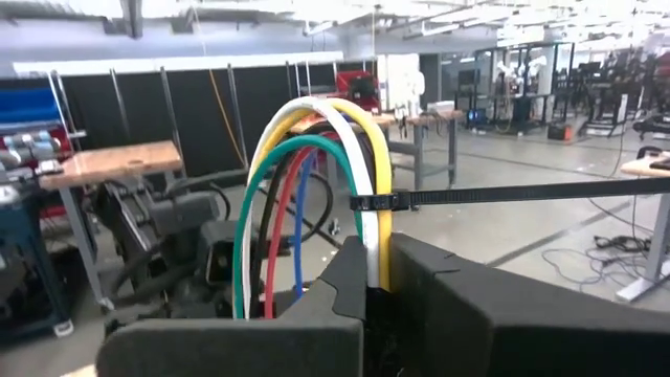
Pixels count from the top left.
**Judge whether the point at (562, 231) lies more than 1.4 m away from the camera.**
Yep.

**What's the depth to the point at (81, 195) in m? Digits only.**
2.22

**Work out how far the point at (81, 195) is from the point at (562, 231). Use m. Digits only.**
3.74

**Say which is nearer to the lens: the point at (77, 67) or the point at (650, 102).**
point at (77, 67)

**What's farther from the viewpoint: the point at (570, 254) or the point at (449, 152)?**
point at (449, 152)

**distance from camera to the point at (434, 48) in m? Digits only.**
5.71

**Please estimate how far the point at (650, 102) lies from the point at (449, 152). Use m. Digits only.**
3.71

